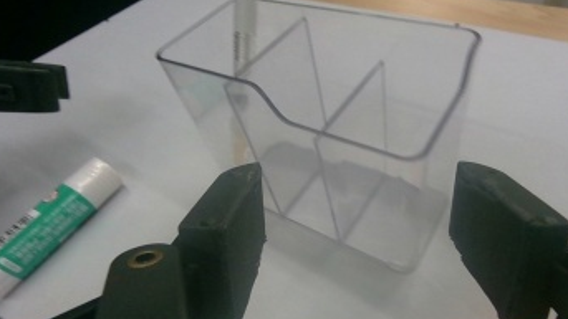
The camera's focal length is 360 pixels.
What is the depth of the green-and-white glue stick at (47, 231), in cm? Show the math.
Real size ≈ 2.6 cm
Edges: (30, 211), (59, 245)
Apparent size = √((59 − 30)² + (245 − 211)²) = 45 px
Depth = focal length × real size / apparent size = 360 × 2.6 / 45 = 20.8 cm
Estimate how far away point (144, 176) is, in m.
0.26
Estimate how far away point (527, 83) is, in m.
0.27
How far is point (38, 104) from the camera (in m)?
0.20
